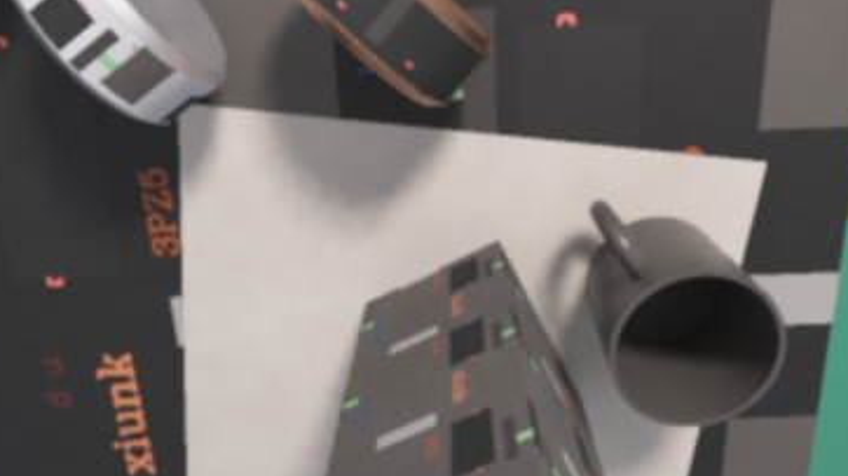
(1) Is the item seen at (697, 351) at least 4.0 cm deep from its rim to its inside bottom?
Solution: yes
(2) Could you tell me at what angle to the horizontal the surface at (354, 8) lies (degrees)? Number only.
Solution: 12
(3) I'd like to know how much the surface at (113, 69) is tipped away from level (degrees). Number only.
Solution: 25
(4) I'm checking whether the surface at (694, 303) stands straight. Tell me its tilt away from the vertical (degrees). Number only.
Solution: 89
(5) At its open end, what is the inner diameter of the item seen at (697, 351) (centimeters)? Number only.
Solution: 7.0
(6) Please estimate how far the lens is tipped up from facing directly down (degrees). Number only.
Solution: 20
